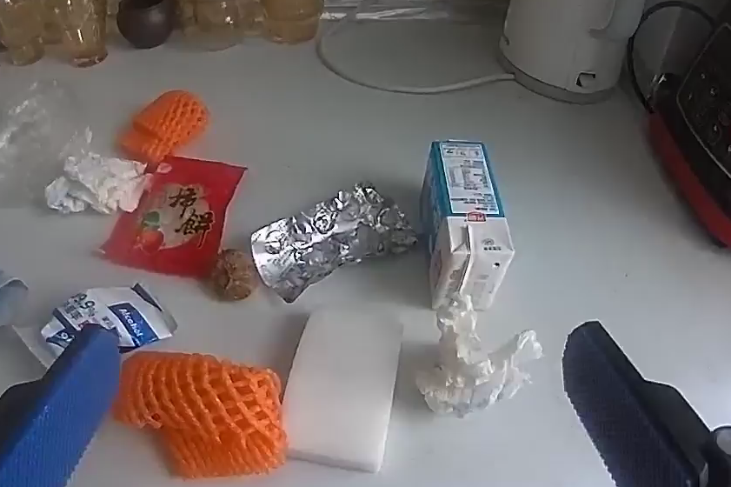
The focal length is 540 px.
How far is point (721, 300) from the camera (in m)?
0.349
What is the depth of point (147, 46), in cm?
60.1
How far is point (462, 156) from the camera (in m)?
0.371
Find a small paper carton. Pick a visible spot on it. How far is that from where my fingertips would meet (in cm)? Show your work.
Where the fingertips would meet: at (344, 324), depth ≈ 12.9 cm
Small paper carton: at (469, 243), depth ≈ 31.5 cm
Forward = object depth - fingertip depth = 31.5 - 12.9 = 18.6 cm
Right of the fingertips ≈ 7.7 cm
Down from the fingertips ≈ 0.3 cm
Straight-line distance = √(forward² + right² + down²) = √(18.6² + 7.7² + 0.3²) = 20.1 cm
